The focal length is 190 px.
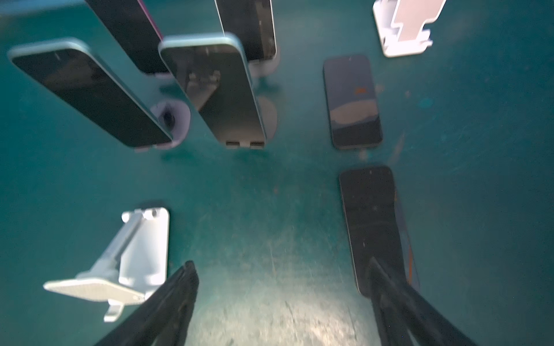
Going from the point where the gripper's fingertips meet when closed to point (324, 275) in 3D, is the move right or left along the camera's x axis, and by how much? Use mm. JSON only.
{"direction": "right", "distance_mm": 58}

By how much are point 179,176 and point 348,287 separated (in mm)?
279

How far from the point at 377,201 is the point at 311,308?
0.149 metres

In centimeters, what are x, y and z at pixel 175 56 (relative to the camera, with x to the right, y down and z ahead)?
(-8.7, -8.1, 16.3)

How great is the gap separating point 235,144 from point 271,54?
137 mm

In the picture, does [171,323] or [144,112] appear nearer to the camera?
[171,323]

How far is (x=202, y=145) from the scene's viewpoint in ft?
1.031

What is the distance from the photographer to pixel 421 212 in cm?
25.0

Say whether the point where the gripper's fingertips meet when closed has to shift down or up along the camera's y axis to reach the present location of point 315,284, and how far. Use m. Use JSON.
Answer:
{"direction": "down", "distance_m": 0.096}

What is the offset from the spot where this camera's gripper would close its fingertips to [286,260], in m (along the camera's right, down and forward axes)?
(0.011, 0.073, 0.159)

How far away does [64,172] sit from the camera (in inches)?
13.06

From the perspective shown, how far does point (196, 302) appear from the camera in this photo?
0.254 metres

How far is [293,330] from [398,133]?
0.919ft

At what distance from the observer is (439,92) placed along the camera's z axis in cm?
28.9

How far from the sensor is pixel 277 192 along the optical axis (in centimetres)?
27.8

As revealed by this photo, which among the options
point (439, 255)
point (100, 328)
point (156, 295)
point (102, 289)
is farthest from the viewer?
point (100, 328)

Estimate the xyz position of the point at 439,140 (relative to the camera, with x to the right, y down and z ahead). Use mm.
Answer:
(225, -25, 271)

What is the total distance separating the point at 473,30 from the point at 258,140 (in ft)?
1.254

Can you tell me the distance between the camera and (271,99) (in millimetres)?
321

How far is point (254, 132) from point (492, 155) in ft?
1.039

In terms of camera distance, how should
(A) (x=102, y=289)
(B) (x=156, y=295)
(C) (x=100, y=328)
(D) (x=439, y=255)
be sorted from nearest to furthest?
(B) (x=156, y=295) < (A) (x=102, y=289) < (D) (x=439, y=255) < (C) (x=100, y=328)

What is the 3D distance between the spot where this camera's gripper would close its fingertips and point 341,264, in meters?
0.186

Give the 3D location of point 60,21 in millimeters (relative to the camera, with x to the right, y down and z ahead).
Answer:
(-499, -293, 439)

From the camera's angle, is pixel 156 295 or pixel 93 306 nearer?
pixel 156 295

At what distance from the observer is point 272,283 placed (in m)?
0.248

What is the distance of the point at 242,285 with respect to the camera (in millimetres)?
252

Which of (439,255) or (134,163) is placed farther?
(134,163)
